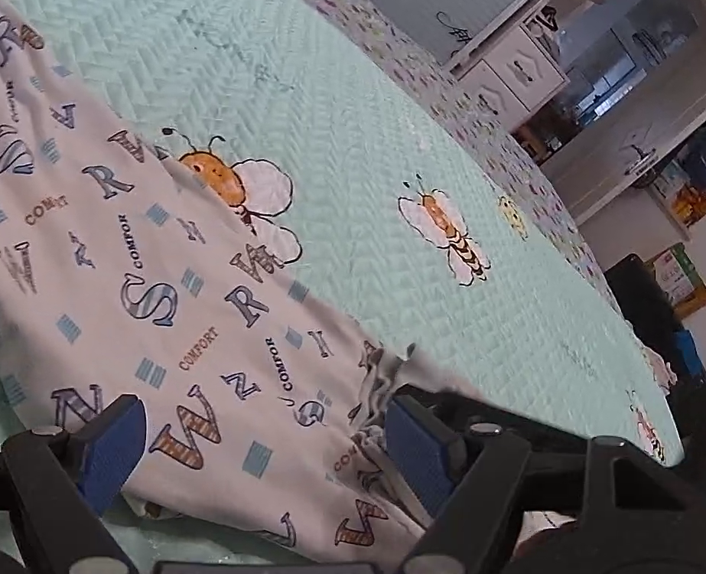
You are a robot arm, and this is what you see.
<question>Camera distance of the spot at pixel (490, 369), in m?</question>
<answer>0.465 metres</answer>
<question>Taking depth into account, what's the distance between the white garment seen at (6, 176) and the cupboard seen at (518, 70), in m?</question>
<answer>2.605 metres</answer>
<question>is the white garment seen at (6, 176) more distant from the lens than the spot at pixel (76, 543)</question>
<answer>yes</answer>
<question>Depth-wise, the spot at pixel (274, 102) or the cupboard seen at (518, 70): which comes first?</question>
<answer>the spot at pixel (274, 102)</answer>
